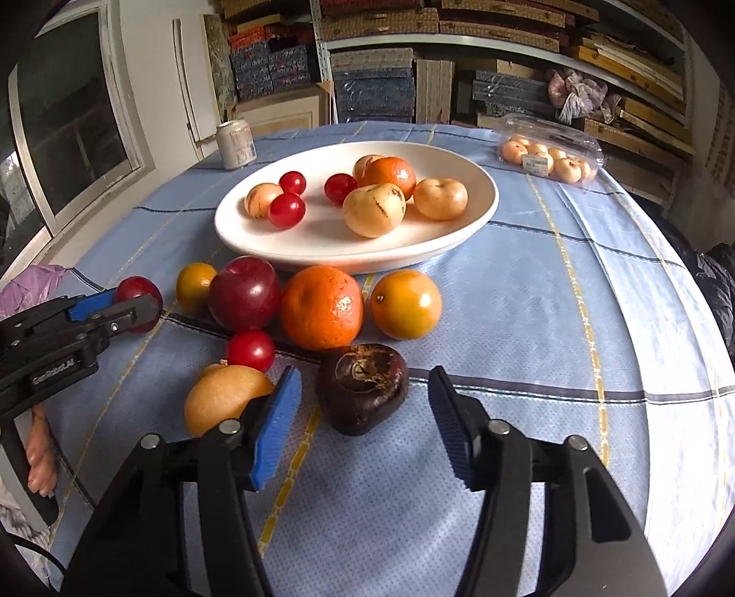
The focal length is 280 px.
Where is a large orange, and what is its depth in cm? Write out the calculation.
Position in the image: (322, 307)
Endpoints: (322, 266), (322, 350)
Size in pixels = 350 - 266 = 84 px
True size ≈ 4.3 cm
Depth = focal length · true size / size in pixels = 280 · 4.3 / 84 = 14.3 cm
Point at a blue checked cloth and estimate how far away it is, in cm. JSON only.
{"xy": [575, 324], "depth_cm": 14.9}
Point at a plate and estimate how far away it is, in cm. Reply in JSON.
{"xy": [320, 239], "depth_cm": 22.0}
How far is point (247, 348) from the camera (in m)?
0.137
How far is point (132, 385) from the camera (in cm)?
14.7
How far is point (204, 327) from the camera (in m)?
0.179
